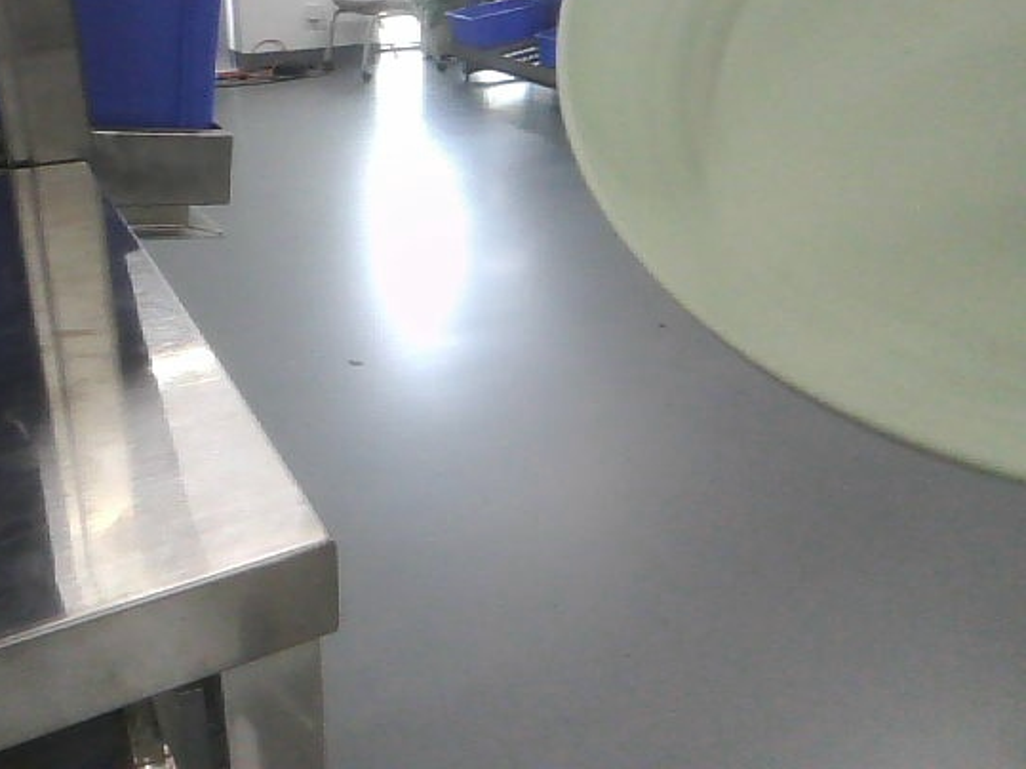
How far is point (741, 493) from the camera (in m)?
1.628
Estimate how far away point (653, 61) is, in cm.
25.0
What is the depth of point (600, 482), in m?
1.679
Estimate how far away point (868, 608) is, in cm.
137.2
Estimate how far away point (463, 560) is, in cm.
149.3
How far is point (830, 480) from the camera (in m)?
1.656
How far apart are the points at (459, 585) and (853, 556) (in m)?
0.610
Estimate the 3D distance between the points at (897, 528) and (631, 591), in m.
0.471
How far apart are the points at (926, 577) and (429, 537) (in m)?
0.765
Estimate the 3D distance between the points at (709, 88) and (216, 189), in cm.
69.2
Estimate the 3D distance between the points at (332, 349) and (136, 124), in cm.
136.9
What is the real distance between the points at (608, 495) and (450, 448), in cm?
32.6
